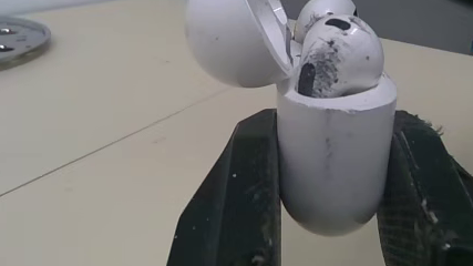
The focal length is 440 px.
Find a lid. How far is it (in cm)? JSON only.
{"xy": [237, 20], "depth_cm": 7.1}
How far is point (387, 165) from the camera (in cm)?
7.6
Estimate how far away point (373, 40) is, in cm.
7.3
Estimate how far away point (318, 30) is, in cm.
7.4
